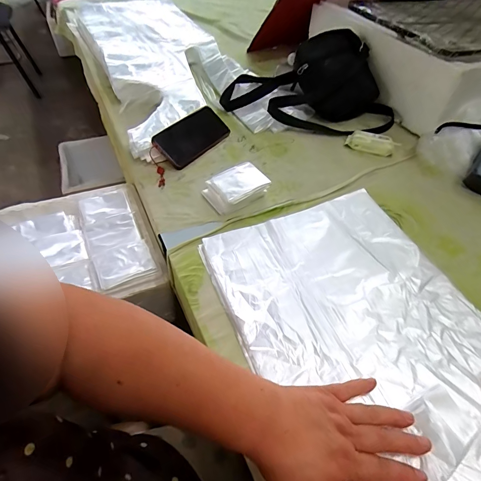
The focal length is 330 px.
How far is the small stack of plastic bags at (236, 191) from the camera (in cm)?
56.6
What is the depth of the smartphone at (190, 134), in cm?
67.0
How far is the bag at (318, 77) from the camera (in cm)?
73.6
